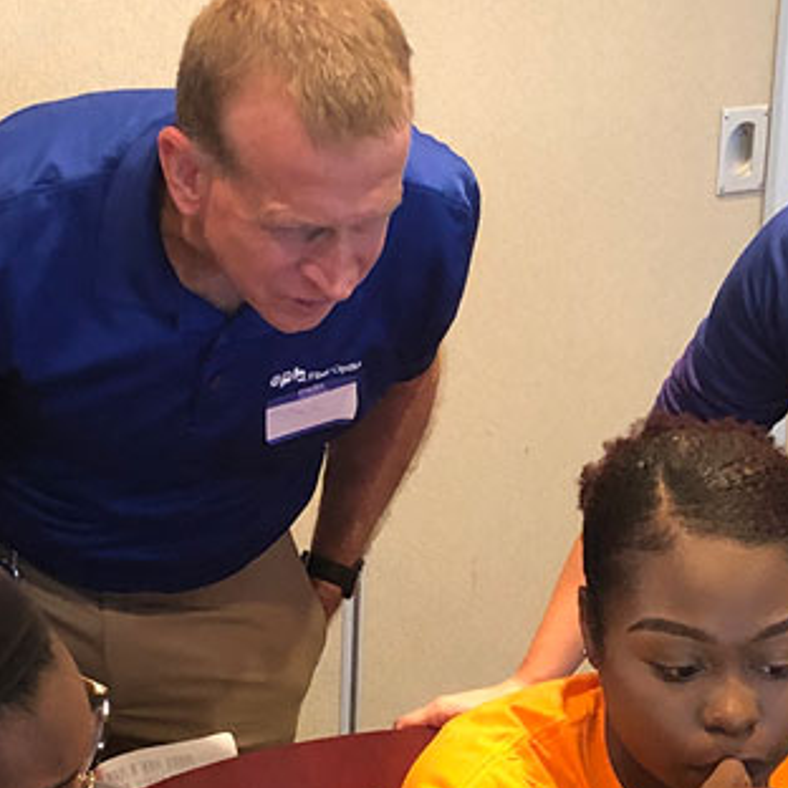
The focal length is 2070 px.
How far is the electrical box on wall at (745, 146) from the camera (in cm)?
342.0
